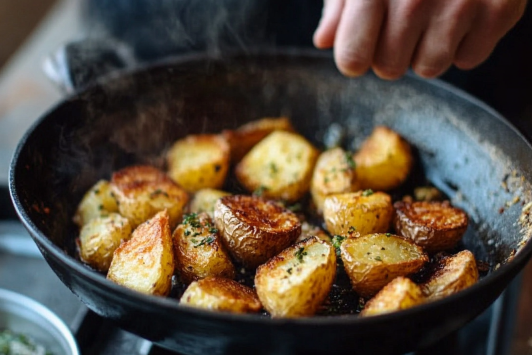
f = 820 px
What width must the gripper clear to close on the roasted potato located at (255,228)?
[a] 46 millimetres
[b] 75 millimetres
a
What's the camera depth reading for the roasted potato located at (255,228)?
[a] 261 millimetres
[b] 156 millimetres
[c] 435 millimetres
c
